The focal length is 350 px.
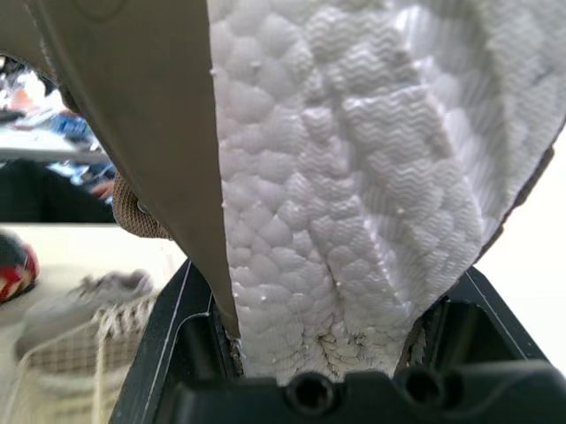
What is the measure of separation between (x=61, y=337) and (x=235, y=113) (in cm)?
44.4

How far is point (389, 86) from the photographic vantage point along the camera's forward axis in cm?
6.1

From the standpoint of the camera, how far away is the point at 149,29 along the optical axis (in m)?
0.060

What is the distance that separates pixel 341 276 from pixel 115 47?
60 mm

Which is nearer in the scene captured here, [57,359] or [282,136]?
[282,136]

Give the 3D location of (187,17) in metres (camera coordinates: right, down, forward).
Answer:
(-0.016, -0.033, 0.058)

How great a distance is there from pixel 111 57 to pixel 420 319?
79 mm

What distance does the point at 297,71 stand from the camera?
0.060m

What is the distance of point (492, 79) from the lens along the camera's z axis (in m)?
0.060

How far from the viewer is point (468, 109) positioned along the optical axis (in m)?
0.063

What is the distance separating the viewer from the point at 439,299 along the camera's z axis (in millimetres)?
67

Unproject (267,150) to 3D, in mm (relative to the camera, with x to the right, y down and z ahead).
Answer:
(-3, -12, 66)

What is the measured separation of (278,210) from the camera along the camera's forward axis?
0.068 meters

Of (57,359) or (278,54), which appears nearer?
(278,54)

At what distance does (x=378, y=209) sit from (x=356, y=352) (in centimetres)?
3.1

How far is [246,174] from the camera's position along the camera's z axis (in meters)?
0.068

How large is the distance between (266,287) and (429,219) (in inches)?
1.35

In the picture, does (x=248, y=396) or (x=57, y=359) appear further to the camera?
(x=57, y=359)

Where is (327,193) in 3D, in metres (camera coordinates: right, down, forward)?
(0.008, -0.004, 0.067)

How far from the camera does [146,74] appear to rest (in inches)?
2.53

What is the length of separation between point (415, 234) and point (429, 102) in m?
0.025
